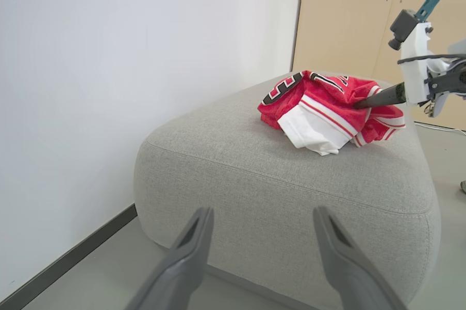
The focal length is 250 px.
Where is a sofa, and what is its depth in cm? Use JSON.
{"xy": [273, 181], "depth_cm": 36.7}
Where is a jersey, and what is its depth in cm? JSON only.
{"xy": [320, 108], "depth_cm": 37.1}
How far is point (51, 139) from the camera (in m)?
0.465
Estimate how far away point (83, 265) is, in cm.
57.0
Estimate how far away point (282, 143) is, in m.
0.406
